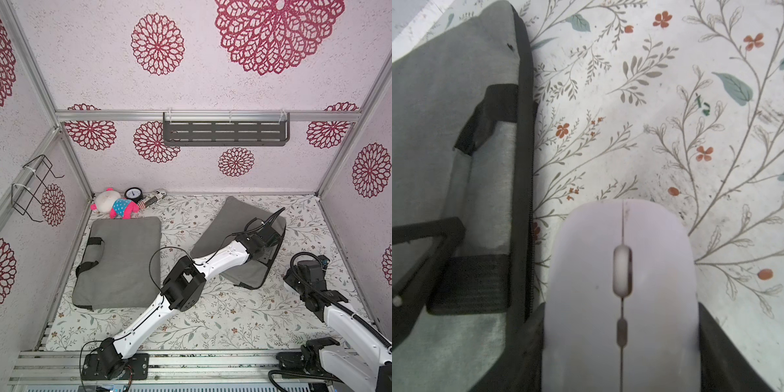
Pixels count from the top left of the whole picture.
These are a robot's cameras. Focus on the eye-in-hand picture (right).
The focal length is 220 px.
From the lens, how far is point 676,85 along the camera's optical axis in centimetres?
16.6

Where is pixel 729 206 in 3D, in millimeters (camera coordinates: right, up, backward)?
(93, -7, -130)

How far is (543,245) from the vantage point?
19.4 centimetres

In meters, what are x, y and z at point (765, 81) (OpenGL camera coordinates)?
(0.124, 0.074, -0.135)

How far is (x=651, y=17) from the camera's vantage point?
0.19 m

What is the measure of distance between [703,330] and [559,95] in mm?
215

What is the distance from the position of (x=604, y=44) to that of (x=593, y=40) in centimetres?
1.5

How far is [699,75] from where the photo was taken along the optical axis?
0.16m

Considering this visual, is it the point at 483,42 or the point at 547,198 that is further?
the point at 483,42

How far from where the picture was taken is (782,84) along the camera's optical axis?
129mm

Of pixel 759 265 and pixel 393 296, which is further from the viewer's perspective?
pixel 393 296

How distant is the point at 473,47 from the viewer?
24.6 cm

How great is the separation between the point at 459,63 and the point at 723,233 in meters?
0.29

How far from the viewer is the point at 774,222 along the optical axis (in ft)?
0.38

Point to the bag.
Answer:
(404, 136)

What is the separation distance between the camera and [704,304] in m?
0.13

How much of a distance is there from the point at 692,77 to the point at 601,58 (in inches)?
3.53

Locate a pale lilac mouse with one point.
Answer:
(622, 271)

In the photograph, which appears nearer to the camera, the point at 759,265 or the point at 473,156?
the point at 759,265
